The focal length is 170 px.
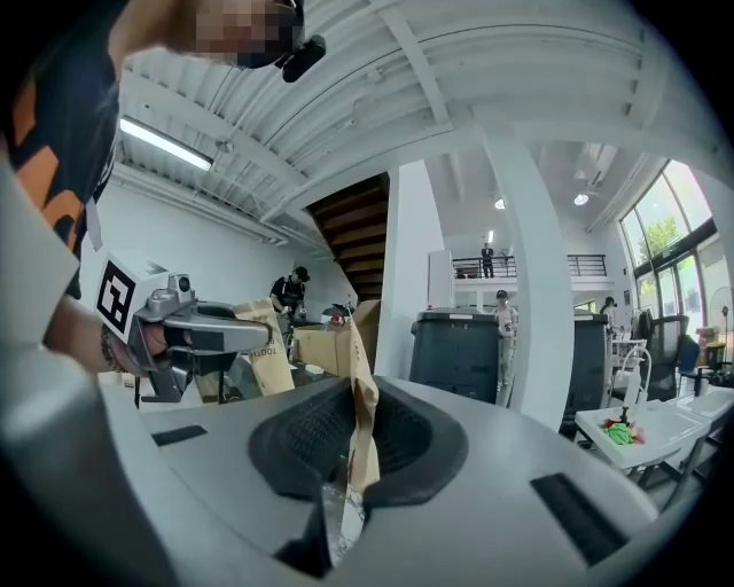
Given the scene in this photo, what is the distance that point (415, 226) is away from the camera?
160.1cm

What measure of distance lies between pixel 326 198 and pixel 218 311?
7.662 feet

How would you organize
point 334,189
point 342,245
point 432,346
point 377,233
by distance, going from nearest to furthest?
point 432,346, point 334,189, point 377,233, point 342,245

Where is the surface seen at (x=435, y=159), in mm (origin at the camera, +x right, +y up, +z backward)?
(1180, 2257, -2470)

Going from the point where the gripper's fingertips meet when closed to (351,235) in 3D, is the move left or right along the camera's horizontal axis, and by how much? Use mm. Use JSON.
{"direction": "left", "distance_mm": 209}

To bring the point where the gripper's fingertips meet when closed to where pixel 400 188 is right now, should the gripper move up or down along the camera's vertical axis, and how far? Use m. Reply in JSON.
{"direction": "up", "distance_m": 0.907}

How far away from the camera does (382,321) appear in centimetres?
115.9

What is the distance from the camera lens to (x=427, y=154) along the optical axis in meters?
1.169

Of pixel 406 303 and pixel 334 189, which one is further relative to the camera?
pixel 334 189

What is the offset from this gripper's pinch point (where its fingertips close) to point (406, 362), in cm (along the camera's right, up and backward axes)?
(33.1, -54.0, -123.3)

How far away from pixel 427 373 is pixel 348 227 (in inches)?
79.87

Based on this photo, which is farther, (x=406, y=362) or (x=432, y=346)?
(x=406, y=362)

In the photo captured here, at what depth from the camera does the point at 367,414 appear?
0.091m

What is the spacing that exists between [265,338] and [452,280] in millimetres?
2210

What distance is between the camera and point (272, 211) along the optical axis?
2.170 m

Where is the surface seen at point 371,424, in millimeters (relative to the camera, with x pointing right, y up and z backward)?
(3, -82, -90)

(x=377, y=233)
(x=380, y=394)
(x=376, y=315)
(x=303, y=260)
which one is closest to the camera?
(x=380, y=394)

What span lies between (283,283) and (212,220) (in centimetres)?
181.4

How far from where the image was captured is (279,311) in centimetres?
215.5

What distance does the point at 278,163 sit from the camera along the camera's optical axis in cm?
150.2

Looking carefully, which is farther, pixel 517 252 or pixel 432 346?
pixel 432 346

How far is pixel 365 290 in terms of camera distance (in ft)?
9.740

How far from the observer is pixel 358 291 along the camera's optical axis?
304.6 cm

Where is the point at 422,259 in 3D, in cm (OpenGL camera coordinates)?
(59.2, 32.7, -177.9)

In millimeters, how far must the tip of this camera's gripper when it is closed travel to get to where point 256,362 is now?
133

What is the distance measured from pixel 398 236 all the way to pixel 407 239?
0.200 meters

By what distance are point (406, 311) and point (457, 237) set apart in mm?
4313
